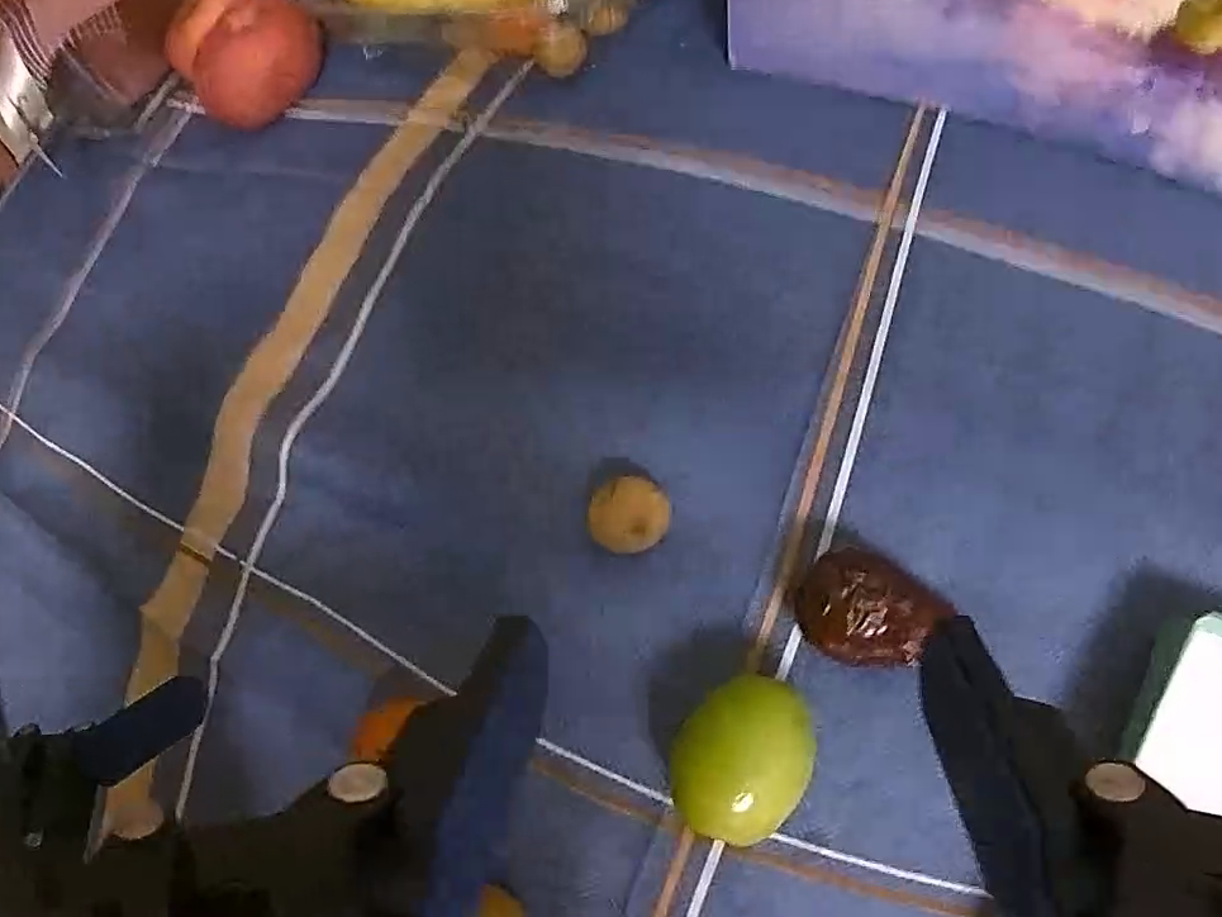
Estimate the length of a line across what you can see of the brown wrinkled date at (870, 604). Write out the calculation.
Physical size ~ 3.2 cm
Endpoints: (833, 657), (897, 566)
Size in pixels = sqrt((897 - 833)**2 + (657 - 566)**2) = 111 px
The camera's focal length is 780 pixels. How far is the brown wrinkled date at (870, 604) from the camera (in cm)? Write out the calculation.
Depth = focal length * physical size / size in pixels = 780 * 3.2 / 111 = 22.5 cm
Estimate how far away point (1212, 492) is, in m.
0.24
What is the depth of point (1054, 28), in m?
0.26
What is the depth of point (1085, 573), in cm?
23.3
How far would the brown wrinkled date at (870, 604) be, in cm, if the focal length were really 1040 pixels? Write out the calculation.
Depth = focal length * physical size / size in pixels = 1040 * 3.2 / 111 = 30.0 cm
